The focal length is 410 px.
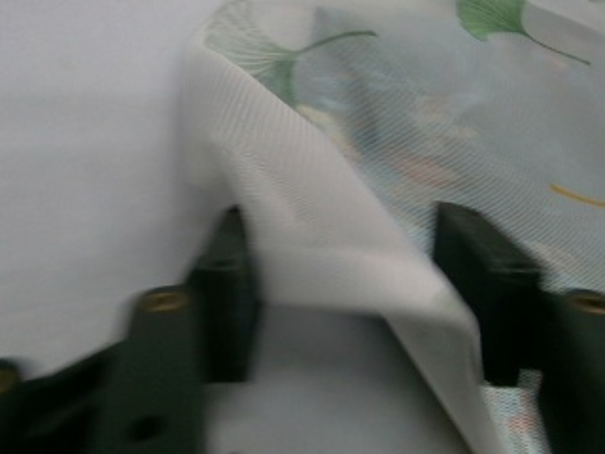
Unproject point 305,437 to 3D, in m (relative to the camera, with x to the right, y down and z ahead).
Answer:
(0.001, 0.058, 0.113)

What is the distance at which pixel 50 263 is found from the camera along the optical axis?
112mm

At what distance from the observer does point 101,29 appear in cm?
15.2

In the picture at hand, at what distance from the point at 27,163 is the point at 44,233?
24 mm

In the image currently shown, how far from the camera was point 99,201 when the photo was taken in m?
0.12

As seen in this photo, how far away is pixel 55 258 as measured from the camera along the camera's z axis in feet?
0.37

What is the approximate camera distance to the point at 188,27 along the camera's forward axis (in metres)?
0.17

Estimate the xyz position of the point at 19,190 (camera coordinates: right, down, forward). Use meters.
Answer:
(-0.081, -0.011, 0.118)

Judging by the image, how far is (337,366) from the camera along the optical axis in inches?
4.31

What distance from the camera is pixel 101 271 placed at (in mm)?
115

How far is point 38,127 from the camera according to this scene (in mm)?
127

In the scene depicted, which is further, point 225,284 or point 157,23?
point 157,23

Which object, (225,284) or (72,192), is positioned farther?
(72,192)

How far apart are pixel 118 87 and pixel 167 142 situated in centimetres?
3.3

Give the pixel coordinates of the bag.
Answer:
(324,216)

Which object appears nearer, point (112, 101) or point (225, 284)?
point (225, 284)
